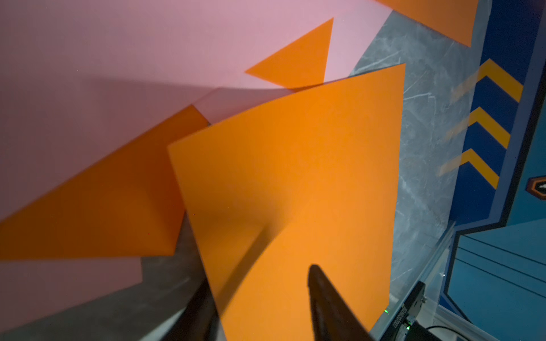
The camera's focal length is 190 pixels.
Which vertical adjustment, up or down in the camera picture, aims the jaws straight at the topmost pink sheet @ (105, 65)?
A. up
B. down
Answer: A
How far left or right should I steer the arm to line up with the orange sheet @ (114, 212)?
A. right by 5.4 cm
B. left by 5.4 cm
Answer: B
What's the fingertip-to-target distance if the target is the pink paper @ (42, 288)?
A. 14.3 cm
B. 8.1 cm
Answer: B
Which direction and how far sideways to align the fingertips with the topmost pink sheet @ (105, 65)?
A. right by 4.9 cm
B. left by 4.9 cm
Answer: B
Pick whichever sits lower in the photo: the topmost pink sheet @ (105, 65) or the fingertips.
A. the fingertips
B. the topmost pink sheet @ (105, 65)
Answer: A
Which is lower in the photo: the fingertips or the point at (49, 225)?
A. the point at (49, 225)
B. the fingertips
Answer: B
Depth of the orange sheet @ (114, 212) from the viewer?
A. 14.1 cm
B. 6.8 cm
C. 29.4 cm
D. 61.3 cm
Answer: B
